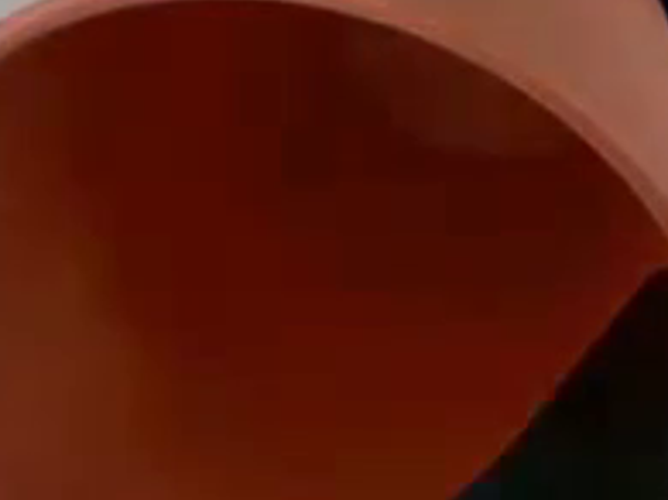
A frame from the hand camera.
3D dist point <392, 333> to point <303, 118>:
3.3 cm
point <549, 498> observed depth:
6.3 cm
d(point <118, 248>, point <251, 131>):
2.6 cm
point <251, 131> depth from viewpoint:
15.3 cm
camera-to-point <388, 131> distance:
16.9 cm
